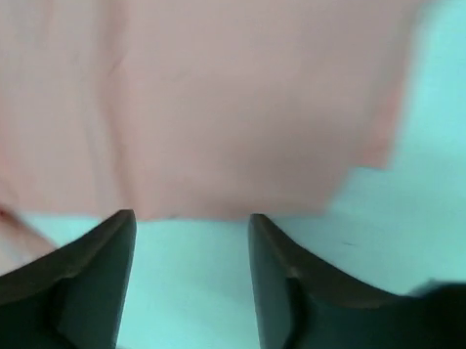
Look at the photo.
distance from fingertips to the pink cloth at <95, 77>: 151 mm
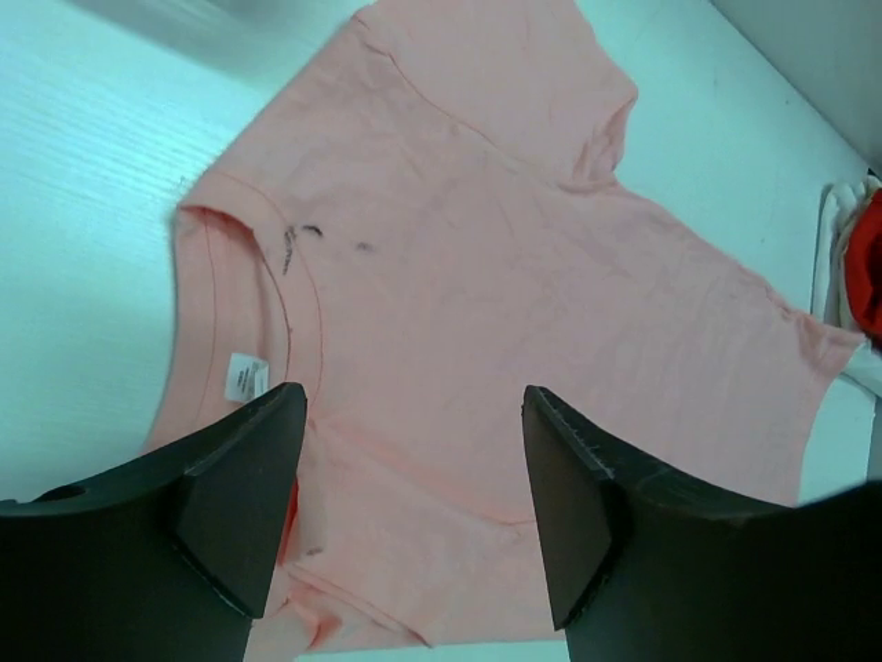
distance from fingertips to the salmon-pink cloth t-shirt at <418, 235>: 205 mm
